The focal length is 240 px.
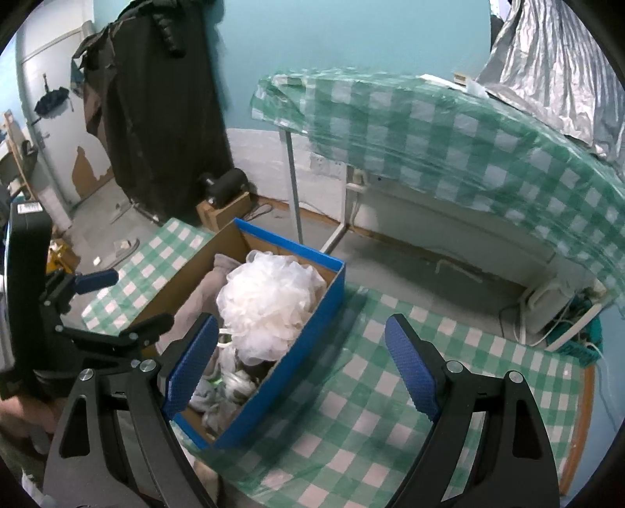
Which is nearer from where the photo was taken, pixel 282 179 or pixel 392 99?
pixel 392 99

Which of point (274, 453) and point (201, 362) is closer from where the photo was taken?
point (201, 362)

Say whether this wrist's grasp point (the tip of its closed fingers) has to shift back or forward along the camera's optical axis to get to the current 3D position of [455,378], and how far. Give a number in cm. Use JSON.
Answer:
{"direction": "back", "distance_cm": 6.6}

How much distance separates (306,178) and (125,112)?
0.837 meters

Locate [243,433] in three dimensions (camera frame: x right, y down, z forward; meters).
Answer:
(-0.079, 0.236, 0.245)

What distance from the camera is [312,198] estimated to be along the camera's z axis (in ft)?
3.592

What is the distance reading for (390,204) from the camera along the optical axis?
88.5 centimetres

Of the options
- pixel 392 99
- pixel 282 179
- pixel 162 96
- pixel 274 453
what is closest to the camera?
pixel 274 453

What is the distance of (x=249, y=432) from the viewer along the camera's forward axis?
264 mm

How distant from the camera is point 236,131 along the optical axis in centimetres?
104.6

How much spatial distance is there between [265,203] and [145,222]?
799mm

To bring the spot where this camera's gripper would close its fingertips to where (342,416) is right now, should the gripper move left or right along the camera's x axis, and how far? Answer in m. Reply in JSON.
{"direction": "right", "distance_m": 0.053}

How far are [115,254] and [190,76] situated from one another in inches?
39.27

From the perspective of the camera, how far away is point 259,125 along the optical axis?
956 mm

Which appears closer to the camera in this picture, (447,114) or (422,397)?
(422,397)

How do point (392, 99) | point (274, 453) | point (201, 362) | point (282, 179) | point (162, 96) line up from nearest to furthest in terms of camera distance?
point (201, 362)
point (274, 453)
point (392, 99)
point (162, 96)
point (282, 179)

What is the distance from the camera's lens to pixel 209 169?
109.9 cm

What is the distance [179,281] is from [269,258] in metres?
0.165

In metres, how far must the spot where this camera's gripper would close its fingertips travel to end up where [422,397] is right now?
0.075

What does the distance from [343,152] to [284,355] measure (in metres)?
0.344

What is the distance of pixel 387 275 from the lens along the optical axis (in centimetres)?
90.5

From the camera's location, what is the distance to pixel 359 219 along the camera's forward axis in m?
1.026

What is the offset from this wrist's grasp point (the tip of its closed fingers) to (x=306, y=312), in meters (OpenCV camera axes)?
(0.004, 0.039, 0.176)

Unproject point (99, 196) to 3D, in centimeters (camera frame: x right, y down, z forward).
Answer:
(-204.4, -57.3, 173.0)

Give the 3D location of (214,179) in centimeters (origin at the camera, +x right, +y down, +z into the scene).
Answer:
(-43.4, -36.1, 109.3)

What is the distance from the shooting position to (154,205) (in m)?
1.012

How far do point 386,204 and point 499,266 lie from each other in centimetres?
55.0
